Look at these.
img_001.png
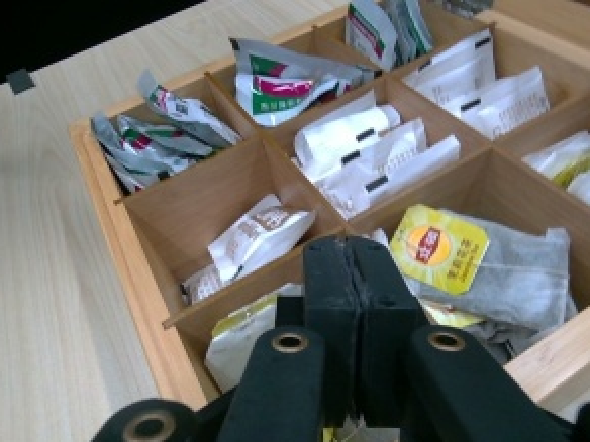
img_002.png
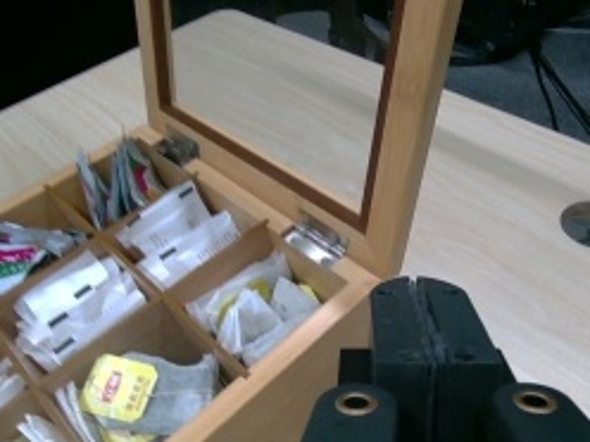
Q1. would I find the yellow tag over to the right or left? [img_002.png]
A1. left

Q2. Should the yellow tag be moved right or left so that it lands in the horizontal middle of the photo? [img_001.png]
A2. left

